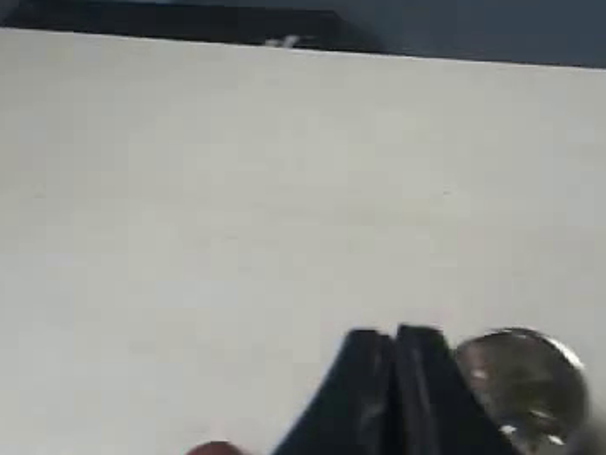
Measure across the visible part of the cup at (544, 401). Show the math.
Real size ≈ 5.9 cm
Endpoints: (493, 332), (574, 440)
Apparent size = √((574 - 493)² + (440 - 332)²) = 135 px
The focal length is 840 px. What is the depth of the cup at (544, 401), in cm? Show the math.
Depth = focal length · real size / apparent size = 840 · 5.9 / 135 = 36.7 cm
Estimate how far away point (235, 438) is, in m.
0.455
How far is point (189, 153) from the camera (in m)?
0.666
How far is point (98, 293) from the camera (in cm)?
56.7
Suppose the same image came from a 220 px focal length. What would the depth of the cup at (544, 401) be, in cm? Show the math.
Depth = focal length · real size / apparent size = 220 · 5.9 / 135 = 9.6 cm
